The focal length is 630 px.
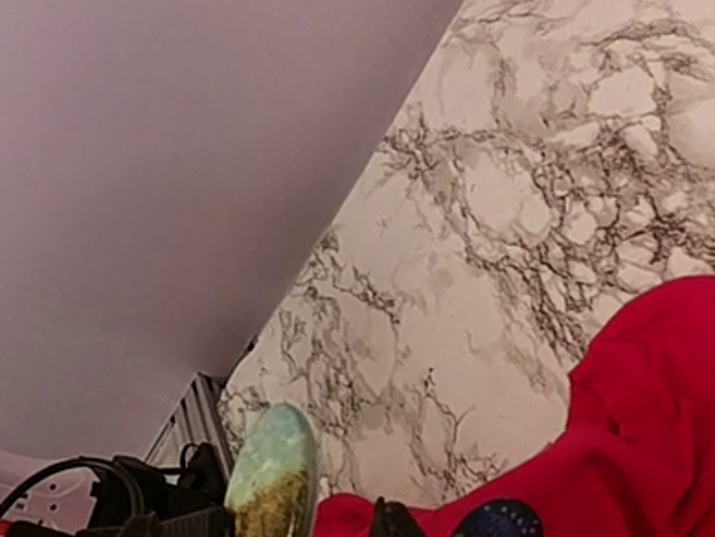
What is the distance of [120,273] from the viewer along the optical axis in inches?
26.62

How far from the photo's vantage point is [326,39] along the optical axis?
65.4cm

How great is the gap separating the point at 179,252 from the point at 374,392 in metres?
0.314

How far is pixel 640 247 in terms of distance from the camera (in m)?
0.348

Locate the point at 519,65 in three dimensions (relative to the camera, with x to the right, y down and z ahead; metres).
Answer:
(0.139, -0.165, 0.501)

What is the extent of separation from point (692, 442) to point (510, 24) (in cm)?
39.9

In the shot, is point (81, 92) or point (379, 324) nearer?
point (379, 324)

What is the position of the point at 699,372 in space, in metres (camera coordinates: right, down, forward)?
(0.167, 0.052, 0.278)

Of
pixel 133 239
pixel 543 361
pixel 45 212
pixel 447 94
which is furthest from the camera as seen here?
pixel 133 239

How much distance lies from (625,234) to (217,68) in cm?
44.6

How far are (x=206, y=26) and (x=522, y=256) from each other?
15.67 inches

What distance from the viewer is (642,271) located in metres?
0.342

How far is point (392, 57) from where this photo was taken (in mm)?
690

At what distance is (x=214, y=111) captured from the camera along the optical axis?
641mm

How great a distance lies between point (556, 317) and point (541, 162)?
0.121 m

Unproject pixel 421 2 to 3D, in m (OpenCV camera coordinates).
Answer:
(0.080, -0.298, 0.677)

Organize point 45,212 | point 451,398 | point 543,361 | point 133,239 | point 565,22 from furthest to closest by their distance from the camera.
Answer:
1. point 133,239
2. point 45,212
3. point 565,22
4. point 451,398
5. point 543,361

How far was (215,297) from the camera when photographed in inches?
28.87

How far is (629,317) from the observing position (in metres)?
0.323

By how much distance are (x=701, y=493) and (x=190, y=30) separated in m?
0.587

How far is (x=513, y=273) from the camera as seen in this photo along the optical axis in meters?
0.425

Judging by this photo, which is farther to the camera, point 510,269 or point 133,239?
point 133,239

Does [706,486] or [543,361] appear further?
[543,361]
